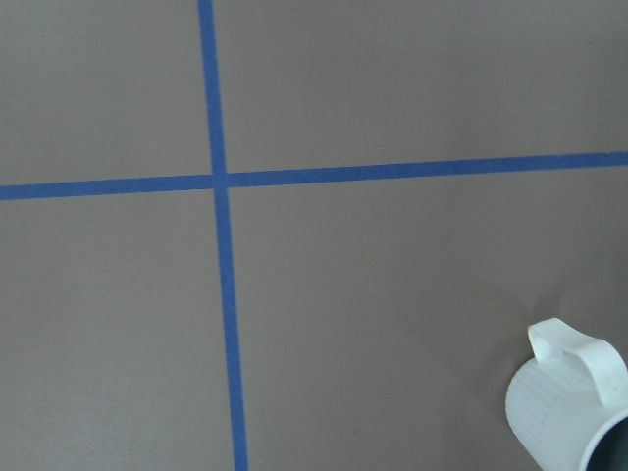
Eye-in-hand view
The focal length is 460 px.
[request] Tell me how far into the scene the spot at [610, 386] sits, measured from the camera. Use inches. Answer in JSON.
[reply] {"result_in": 9.7}
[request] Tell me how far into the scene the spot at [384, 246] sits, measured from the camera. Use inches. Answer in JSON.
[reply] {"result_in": 12.5}
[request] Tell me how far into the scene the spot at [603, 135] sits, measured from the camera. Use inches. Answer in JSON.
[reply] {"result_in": 12.3}
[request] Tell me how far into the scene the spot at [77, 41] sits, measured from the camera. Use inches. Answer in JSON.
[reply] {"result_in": 12.1}
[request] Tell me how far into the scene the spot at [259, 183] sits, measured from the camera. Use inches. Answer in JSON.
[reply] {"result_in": 12.3}
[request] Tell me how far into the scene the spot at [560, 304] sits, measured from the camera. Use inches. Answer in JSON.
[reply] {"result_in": 12.6}
